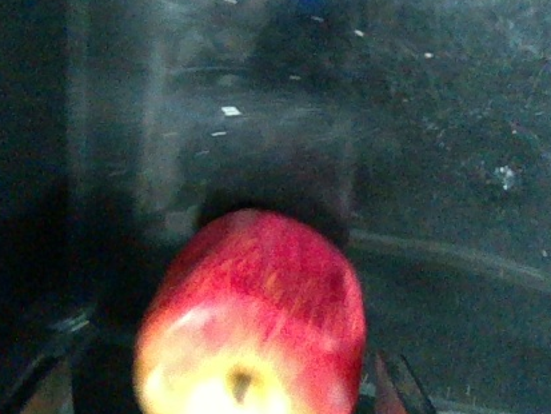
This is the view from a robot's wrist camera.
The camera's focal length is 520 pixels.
Roughly how far is the spot at pixel [504, 253] from the apple at [251, 341] in the actual scene, in inches? Return JSON.

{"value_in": 4.2}

From where this photo was taken, how far away is the spot at pixel [62, 96], in inches? Return JSON.

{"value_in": 6.6}

Between the apple at [251, 341] and the spot at pixel [330, 95], which is at greater depth? Return JSON.

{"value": "spot at pixel [330, 95]"}

How far are the spot at pixel [464, 375] and the spot at pixel [52, 114] from each other, in inches? Return JSON.

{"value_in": 7.5}

The spot at pixel [504, 253] vs the spot at pixel [52, 114]: how much deeper into the scene is the first, in inches? Return JSON.

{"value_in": 1.1}

distance from the spot at pixel [330, 95] to the spot at pixel [219, 59], in inches? Return JSON.

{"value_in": 1.5}

